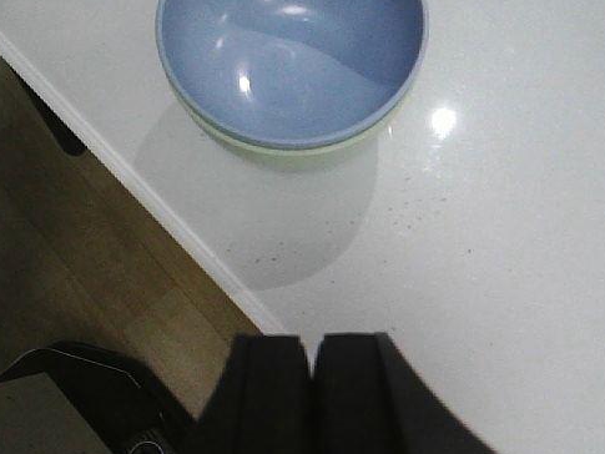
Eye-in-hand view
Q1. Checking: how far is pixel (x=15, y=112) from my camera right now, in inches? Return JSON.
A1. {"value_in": 52.0}

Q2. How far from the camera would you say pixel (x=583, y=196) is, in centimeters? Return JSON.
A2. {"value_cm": 34.9}

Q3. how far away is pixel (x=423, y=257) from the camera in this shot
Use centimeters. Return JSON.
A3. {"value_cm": 33.4}

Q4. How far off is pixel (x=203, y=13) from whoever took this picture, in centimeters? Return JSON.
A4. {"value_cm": 33.2}

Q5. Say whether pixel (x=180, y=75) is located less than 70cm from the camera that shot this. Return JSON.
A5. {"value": true}

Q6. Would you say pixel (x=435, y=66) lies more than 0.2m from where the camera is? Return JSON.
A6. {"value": true}

